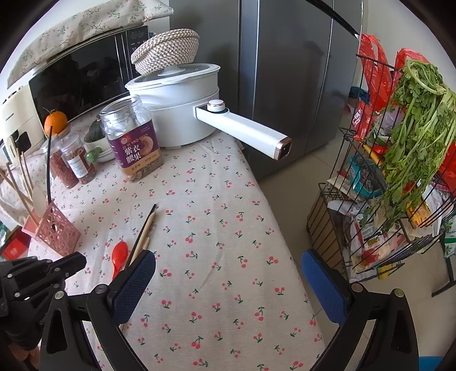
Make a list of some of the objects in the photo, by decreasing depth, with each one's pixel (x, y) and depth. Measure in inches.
1. white electric cooking pot: [182, 102], 12.2 in
2. plastic jar with purple label: [127, 125], 10.1 in
3. chopstick: [144, 241], 9.9 in
4. red plastic bag: [362, 116], 9.7 in
5. red spoon: [119, 254], 9.0 in

